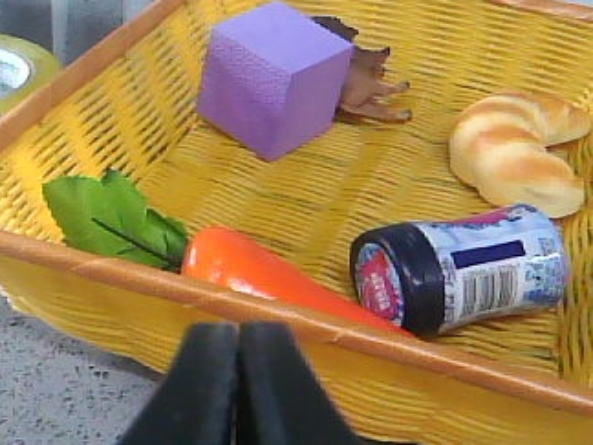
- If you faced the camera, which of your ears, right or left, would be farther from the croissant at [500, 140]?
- right
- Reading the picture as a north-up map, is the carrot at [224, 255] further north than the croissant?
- no
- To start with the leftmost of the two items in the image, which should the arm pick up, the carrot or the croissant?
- the carrot
